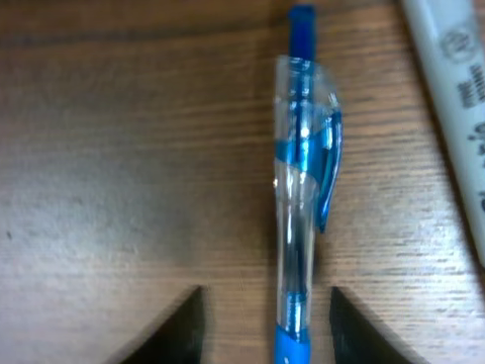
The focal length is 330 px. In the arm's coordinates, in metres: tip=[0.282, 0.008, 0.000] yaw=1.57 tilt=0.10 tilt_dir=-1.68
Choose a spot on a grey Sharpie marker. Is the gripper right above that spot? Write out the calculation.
Grey Sharpie marker: pixel (444, 25)
Going straight down, the gripper lands at: (269, 288)
Offset right in the picture ≈ 0.033 m
Offset up in the picture ≈ 0.072 m
Picture right, in the arm's axes = (cos(yaw), sin(yaw)) = (cos(1.57), sin(1.57)) = (0.001, 1.000)
Picture up, in the arm's axes = (-sin(yaw), cos(yaw)) = (-1.000, 0.001)
Move = offset right × picture right + offset up × picture up = 0.033 × (0.001, 1.000) + 0.072 × (-1.000, 0.001) = (-0.072, 0.033) m
Goal = tip + move = (0.282, 0.008) + (-0.072, 0.033) = (0.210, 0.041) m
Length of the move = √((-0.072)² + 0.033²) = 0.079 m
Lined up (within 0.02 m)? 0.079 ≥ 0.02, so no
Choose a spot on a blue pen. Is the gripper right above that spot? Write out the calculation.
Blue pen: pixel (306, 104)
Going straight down, the gripper lands at: (269, 288)
Offset right in the picture ≈ 0.008 m
Offset up in the picture ≈ 0.055 m
Picture right, in the arm's axes = (cos(yaw), sin(yaw)) = (cos(1.57), sin(1.57)) = (0.001, 1.000)
Picture up, in the arm's axes = (-sin(yaw), cos(yaw)) = (-1.000, 0.001)
Move = offset right × picture right + offset up × picture up = 0.008 × (0.001, 1.000) + 0.055 × (-1.000, 0.001) = (-0.055, 0.008) m
Goal = tip + move = (0.282, 0.008) + (-0.055, 0.008) = (0.227, 0.016) m
Length of the move = √((-0.055)² + 0.008²) = 0.056 m
Lined up (within 0.02 m)? 0.056 ≥ 0.02, so no
